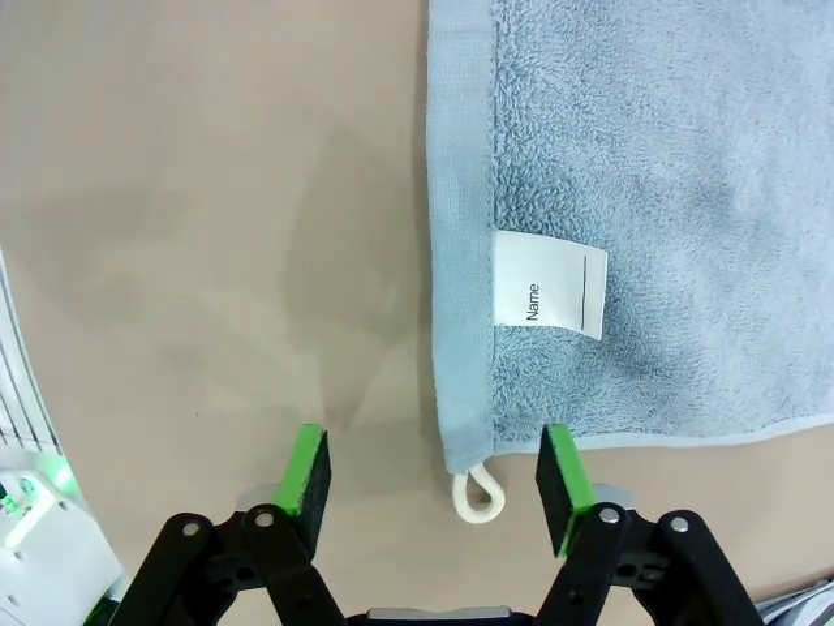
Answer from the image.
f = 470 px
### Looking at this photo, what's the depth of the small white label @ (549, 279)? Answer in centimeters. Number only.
14

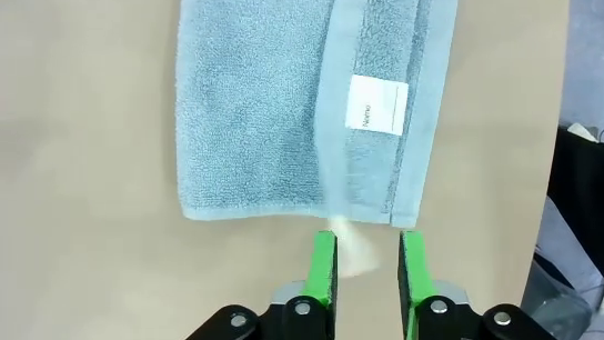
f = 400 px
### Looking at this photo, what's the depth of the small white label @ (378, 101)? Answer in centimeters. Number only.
23

